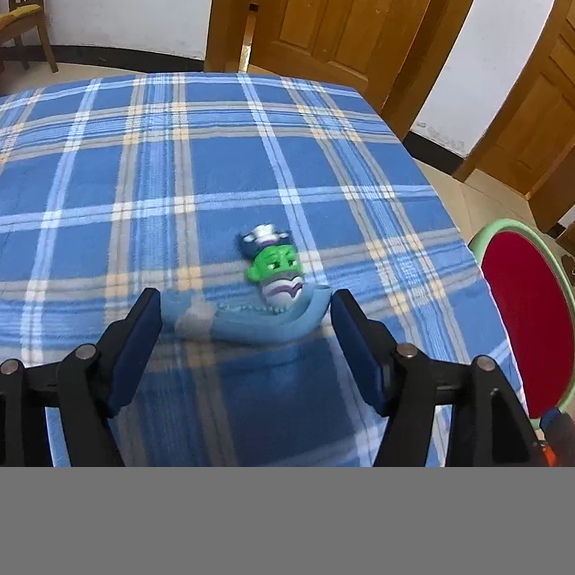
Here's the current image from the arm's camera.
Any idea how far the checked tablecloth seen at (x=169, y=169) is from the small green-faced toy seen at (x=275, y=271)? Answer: Approx. 3.9 in.
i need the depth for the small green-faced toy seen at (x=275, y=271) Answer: Approx. 5.3 in.
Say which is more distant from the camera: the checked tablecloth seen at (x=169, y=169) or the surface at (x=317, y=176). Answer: The surface at (x=317, y=176).
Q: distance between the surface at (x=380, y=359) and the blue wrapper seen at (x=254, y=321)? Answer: Approx. 2.3 in.
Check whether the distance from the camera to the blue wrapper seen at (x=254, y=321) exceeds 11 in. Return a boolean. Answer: False
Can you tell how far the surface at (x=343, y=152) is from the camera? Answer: Approx. 9.2 in.
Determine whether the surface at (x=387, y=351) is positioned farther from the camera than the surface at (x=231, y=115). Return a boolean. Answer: False
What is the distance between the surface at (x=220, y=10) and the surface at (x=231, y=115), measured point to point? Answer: Approx. 42.8 in.
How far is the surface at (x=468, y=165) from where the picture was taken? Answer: Approx. 49.2 in.
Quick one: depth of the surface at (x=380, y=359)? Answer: Approx. 3.0 in.
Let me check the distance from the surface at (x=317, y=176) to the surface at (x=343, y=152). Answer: Approx. 1.8 in.
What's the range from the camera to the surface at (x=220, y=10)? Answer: Approx. 35.9 in.
